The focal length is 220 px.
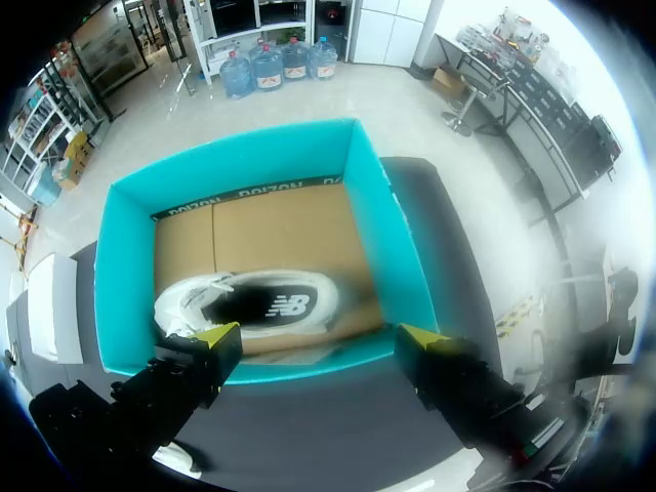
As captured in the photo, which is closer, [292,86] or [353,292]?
[353,292]

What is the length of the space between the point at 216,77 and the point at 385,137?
212.6 cm

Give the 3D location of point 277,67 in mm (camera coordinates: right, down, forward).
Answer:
(-395, -1637, 1416)

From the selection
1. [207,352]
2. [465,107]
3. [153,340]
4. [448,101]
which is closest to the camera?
[207,352]

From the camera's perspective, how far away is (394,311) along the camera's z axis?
0.277 meters

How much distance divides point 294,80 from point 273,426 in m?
2.445

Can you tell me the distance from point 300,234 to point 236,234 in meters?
0.114

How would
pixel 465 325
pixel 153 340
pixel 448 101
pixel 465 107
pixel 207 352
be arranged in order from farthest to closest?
pixel 448 101
pixel 465 107
pixel 465 325
pixel 153 340
pixel 207 352

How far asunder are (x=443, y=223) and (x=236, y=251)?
39.6 centimetres

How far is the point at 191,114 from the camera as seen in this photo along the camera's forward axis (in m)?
1.529

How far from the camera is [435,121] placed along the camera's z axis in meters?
1.620

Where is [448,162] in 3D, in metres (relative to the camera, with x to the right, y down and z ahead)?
(1.045, -0.706, 1.453)

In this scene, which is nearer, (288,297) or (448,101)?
(288,297)

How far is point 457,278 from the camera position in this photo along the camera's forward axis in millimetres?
353

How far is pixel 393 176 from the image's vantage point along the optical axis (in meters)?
0.414

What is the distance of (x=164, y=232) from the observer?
34.6cm

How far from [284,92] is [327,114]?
0.531 metres

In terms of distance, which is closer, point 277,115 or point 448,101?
point 277,115

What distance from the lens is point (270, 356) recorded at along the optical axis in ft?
0.888

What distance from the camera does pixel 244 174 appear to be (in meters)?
0.317

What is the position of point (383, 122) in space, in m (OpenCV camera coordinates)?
(0.525, -1.054, 1.539)

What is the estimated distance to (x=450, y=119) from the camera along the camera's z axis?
161.9 centimetres

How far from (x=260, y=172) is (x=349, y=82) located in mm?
2144
